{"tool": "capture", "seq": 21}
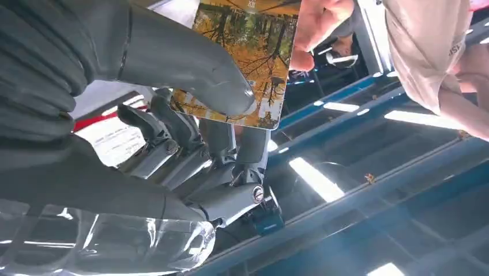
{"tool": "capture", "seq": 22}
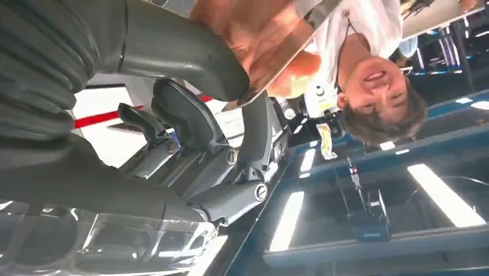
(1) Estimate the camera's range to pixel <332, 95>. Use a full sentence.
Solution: Measured from the camera, pixel <332, 95> is 1.94 m away.
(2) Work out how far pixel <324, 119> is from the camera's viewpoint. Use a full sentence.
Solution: Pixel <324, 119> appears at a camera distance of 2.07 m.
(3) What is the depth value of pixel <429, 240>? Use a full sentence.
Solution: Pixel <429, 240> is at a depth of 1.92 m.
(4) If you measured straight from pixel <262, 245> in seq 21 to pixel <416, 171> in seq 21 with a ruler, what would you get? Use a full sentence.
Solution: In the real scene, pixel <262, 245> in seq 21 and pixel <416, 171> in seq 21 are separated by 1.58 m, point to point.
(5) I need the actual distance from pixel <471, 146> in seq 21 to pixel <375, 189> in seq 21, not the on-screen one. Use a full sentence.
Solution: A string stretched from pixel <471, 146> in seq 21 to pixel <375, 189> in seq 21 would measure 0.93 m.
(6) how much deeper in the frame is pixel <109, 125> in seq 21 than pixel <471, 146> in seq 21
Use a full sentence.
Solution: Along the optical axis, pixel <109, 125> in seq 21 is offset behind pixel <471, 146> in seq 21 by 3.96 m.
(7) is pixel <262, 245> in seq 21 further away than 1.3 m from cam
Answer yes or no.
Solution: Yes.
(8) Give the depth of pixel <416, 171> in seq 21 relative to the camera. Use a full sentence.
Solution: The z-distance from the camera to pixel <416, 171> in seq 21 is 2.28 m.
